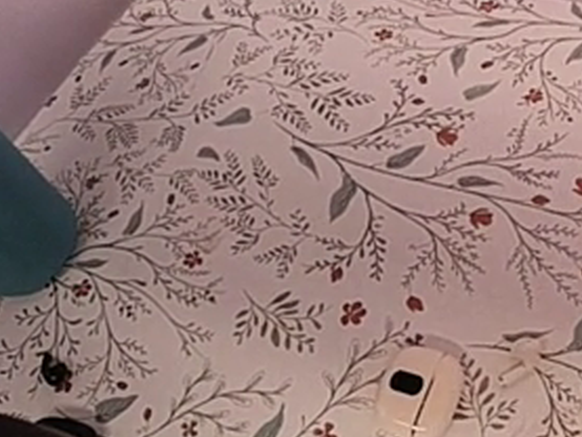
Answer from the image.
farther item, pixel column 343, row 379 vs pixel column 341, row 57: pixel column 341, row 57
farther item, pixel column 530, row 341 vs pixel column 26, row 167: pixel column 26, row 167
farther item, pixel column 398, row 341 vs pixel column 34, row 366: pixel column 34, row 366
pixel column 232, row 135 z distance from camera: 22 in
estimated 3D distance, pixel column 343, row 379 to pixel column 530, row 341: 4 in
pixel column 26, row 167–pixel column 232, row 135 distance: 6 in
